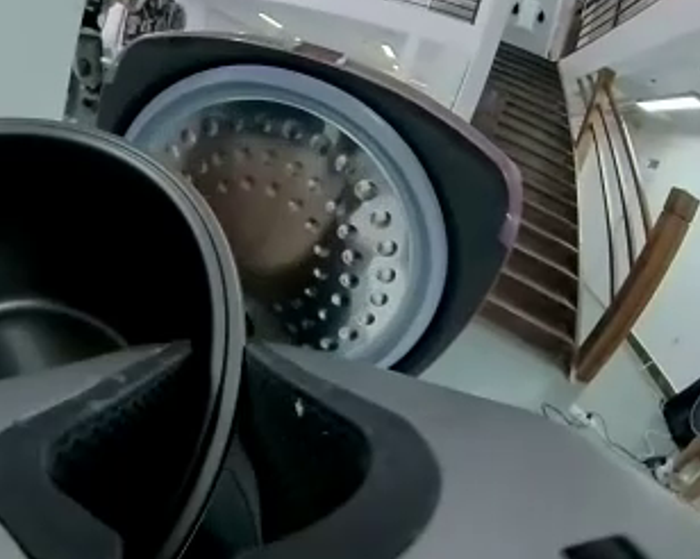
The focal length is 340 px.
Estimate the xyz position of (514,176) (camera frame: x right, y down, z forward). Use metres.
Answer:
(0.079, -0.043, 0.161)

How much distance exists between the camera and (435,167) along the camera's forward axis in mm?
160

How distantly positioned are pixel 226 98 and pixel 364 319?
0.156 m

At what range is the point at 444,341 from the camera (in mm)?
210

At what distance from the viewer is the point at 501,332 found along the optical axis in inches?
93.30

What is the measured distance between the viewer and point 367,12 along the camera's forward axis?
4.501 meters

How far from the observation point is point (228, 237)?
0.212 metres

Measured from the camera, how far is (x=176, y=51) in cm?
13.8

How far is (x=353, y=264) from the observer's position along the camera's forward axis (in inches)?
8.18

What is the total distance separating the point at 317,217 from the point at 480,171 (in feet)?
0.289

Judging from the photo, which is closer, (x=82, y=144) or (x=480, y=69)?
(x=82, y=144)

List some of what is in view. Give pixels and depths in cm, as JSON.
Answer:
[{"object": "lid", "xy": [305, 201], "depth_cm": 19.0}]

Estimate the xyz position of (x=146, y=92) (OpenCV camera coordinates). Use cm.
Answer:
(-11.3, -10.6, 15.2)

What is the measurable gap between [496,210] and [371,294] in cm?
8.5

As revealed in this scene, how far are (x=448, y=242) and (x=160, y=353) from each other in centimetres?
14.2

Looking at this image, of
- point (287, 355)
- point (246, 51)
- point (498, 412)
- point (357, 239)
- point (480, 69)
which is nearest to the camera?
point (498, 412)

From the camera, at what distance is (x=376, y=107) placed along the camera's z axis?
150 mm

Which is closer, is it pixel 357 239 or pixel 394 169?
pixel 394 169
